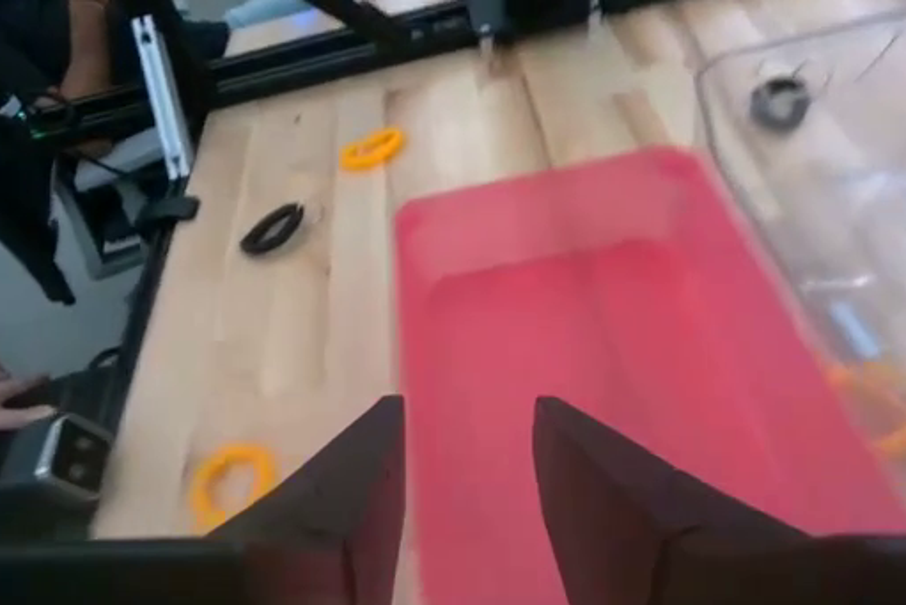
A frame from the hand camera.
Operator: Which side of the gripper, from the camera's view, would a correct description put the orange keychain at pixel (366, 153) on, left or right?
Robot: Left
Operator: Ignoring the half of the frame that the black spring keychain at pixel (275, 229) is in, which half remains to look at, right or left?
Robot: Right
